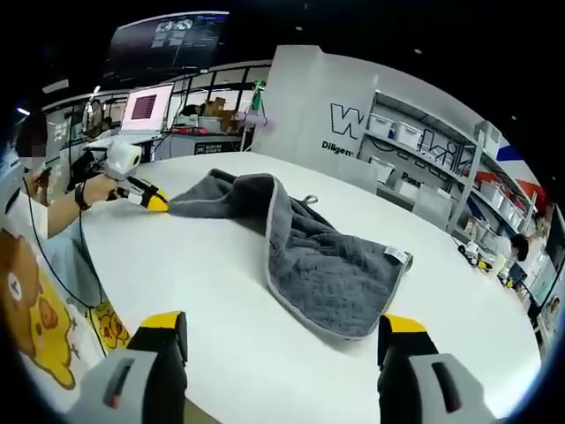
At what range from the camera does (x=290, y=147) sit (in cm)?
272.4

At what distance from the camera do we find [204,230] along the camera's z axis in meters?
0.35

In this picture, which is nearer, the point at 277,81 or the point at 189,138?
the point at 189,138

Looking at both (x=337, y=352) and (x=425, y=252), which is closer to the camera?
(x=337, y=352)

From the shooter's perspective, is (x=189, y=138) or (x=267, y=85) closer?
(x=189, y=138)

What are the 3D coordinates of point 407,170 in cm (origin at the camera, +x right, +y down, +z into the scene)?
(179.3, -81.9, 217.8)

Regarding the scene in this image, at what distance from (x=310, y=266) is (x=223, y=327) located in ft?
0.56

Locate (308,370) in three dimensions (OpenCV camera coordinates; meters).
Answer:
(0.028, 0.161, 0.162)

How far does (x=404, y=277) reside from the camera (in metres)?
0.36

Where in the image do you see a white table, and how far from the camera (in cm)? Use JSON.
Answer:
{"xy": [221, 291], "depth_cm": 23.5}

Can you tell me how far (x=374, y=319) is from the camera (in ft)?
0.75

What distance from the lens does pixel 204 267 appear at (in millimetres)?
266

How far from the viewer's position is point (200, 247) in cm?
30.2

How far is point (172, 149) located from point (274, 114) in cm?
164.8

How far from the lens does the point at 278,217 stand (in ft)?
1.00

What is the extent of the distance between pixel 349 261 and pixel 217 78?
16.830ft

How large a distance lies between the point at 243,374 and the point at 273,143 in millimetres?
3039

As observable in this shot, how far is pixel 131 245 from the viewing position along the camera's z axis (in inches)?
9.80
